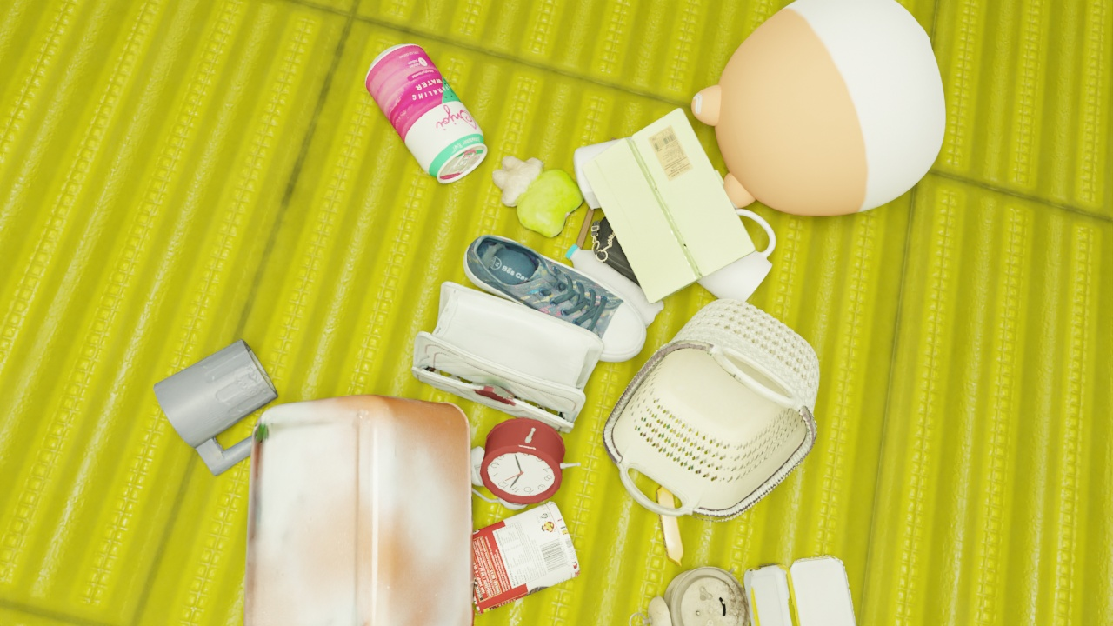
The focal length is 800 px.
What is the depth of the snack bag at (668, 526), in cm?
93.5
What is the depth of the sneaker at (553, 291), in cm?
91.0
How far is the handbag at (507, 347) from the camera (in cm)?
90.4
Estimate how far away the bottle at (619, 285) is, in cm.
99.2
